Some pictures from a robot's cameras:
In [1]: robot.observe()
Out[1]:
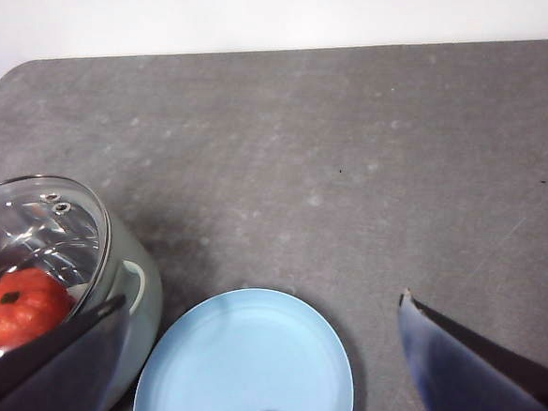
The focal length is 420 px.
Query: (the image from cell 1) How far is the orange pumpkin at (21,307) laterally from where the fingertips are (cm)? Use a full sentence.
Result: The sideways correction needed to align the end effector with the orange pumpkin at (21,307) is 21.8 centimetres to the left.
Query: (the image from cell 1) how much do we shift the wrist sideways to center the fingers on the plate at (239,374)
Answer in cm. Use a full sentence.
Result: With respect to the gripper tips, the lateral displacement of the plate at (239,374) is 2.3 centimetres to the left.
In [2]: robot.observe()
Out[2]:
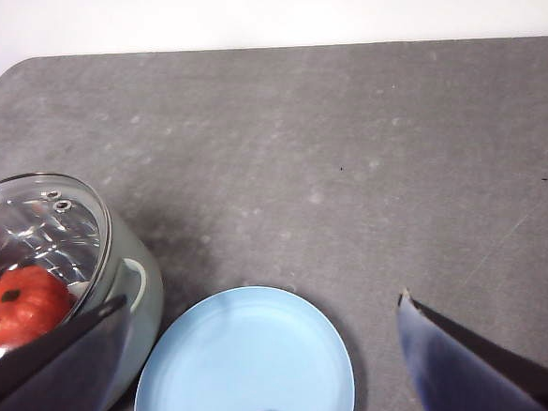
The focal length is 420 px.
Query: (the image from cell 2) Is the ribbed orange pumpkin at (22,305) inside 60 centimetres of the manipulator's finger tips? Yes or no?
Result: Yes.
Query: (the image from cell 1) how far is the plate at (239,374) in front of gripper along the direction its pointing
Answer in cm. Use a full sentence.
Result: The forward distance from the fingertips along the gripper's pointing direction to the plate at (239,374) is 21.0 centimetres.
